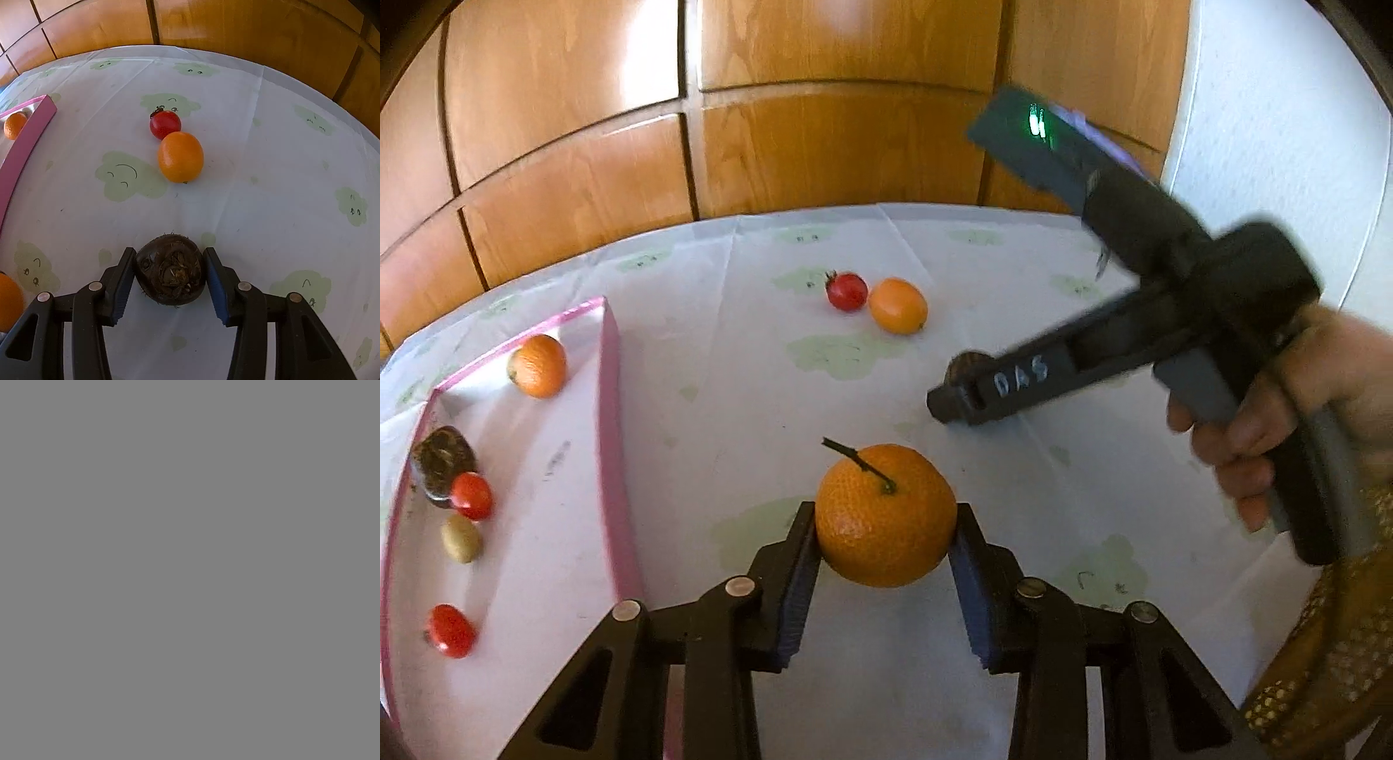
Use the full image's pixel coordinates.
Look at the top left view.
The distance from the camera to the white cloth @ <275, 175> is 14.6 cm.
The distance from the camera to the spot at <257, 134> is 16.5 cm.
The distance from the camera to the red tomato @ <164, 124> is 14.5 cm.
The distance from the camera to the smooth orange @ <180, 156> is 12.1 cm.
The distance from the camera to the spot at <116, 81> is 20.6 cm.
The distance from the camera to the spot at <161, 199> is 13.4 cm.
